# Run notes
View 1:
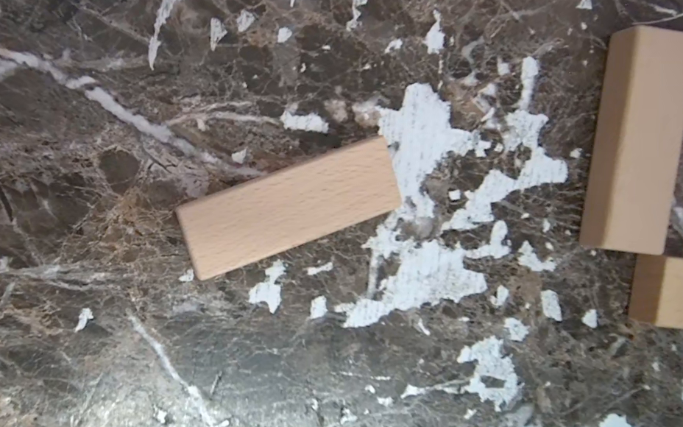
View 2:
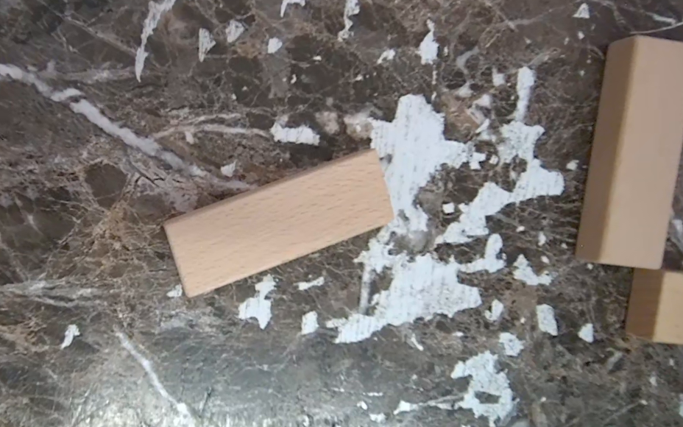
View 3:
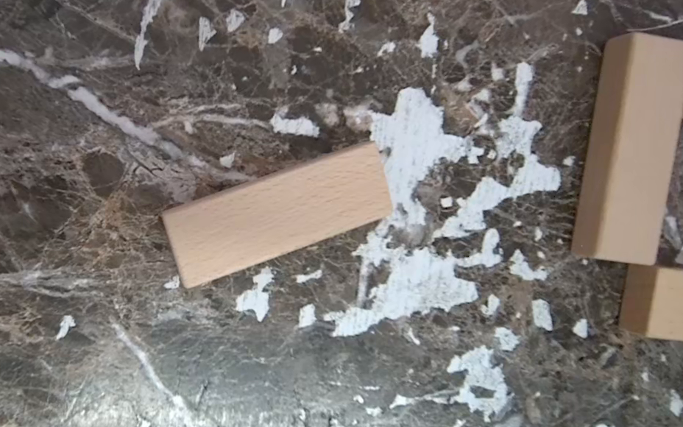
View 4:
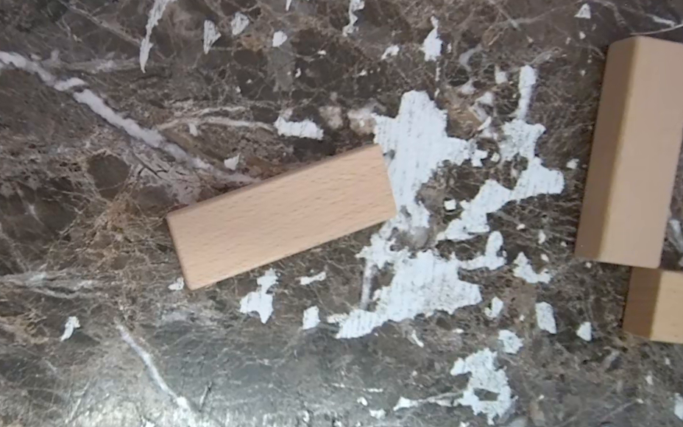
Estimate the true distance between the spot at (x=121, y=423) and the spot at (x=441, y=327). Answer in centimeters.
14.6

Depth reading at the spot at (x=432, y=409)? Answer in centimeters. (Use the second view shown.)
24.3

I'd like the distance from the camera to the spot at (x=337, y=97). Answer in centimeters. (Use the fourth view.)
21.7

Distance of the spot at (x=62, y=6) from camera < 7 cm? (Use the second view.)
no

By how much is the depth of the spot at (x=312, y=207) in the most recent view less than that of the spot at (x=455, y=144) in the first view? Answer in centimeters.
4.3

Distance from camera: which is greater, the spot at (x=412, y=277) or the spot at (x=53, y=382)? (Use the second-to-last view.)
spot at (x=412, y=277)

